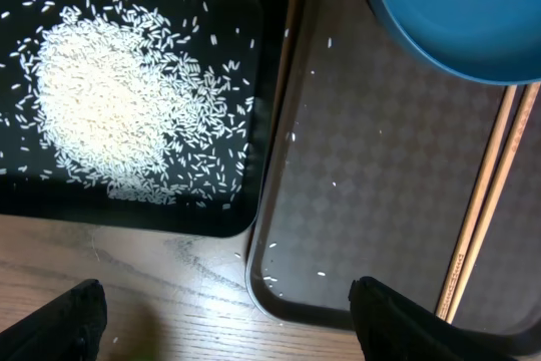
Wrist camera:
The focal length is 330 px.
depth of the black tray seen at 374,170
(Unit: metres) Round it. Use a full sentence.
=> Judging by eye, the black tray seen at 374,170 is 0.27 metres from the camera.
Which direction, left or right, aligns the end effector with the black tray seen at 374,170? Use a full sentence.
=> From the hand's current position, the black tray seen at 374,170 is to the right.
